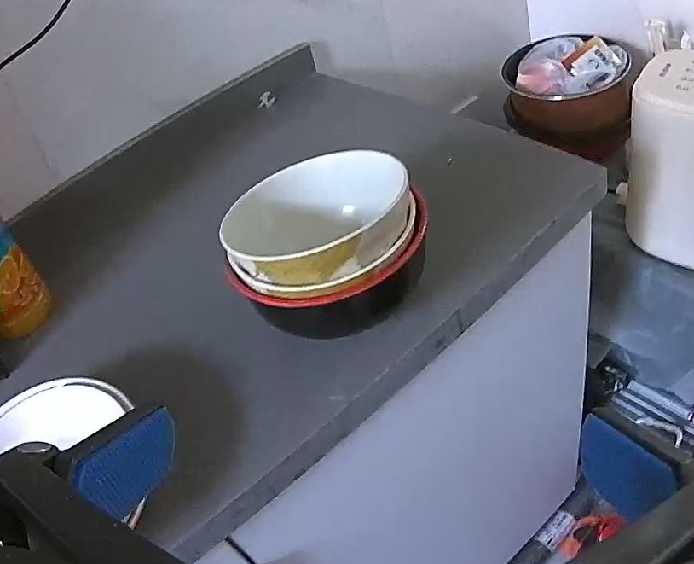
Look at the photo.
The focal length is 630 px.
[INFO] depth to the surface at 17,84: 67 centimeters
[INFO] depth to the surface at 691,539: 6 centimeters
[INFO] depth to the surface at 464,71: 116 centimeters
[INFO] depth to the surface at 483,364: 61 centimeters
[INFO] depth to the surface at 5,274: 59 centimeters
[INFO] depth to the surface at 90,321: 63 centimeters
